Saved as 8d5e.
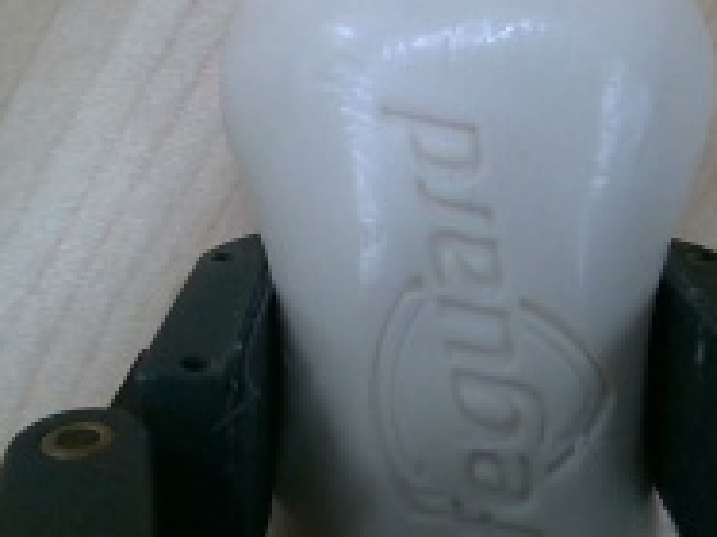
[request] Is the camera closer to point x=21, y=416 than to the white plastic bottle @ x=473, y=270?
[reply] No
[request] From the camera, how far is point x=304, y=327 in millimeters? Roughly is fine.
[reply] Estimated at 75 mm.
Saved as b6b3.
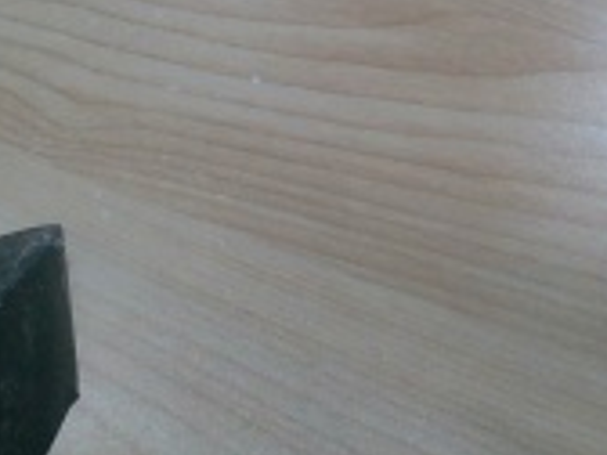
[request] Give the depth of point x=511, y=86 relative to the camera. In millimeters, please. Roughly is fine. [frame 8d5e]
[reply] That's 68 mm.
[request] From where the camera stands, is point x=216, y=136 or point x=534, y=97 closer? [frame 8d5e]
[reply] The nearer one is point x=534, y=97.
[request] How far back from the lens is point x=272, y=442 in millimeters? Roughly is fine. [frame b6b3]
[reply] Somewhere near 137 mm.
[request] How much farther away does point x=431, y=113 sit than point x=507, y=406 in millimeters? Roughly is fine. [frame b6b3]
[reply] By about 47 mm.
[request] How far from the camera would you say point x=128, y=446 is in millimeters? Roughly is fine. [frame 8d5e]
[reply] It's 67 mm away.
